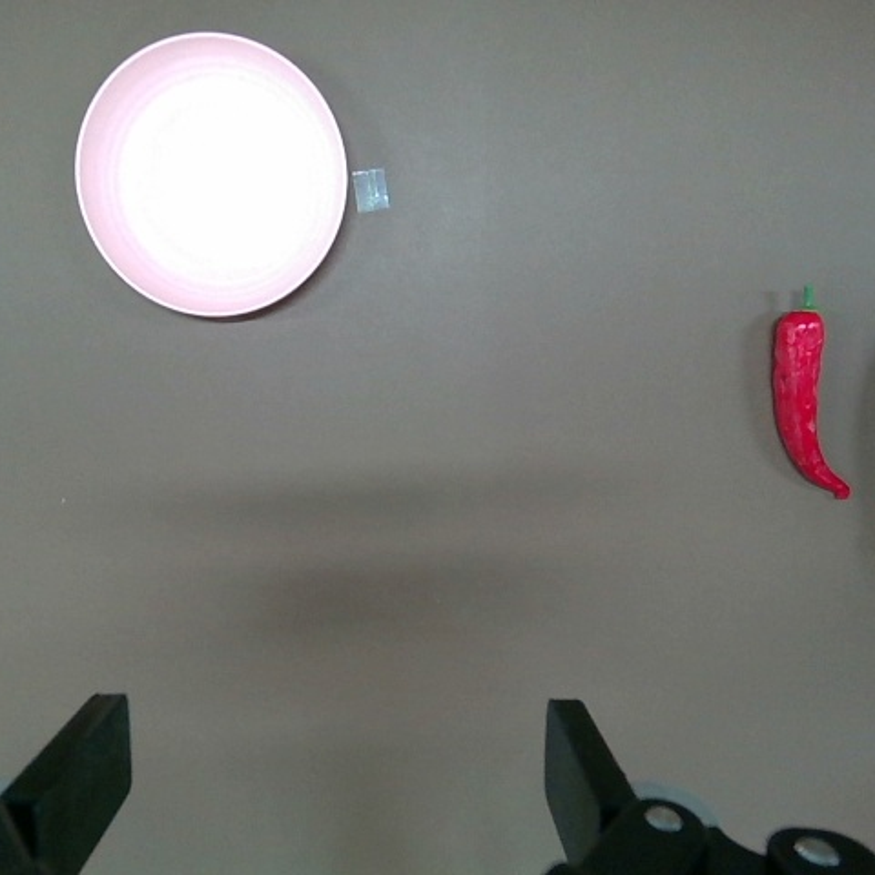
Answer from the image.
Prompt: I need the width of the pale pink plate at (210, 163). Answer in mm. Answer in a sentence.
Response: Measured across, the pale pink plate at (210, 163) comes to 197 millimetres.

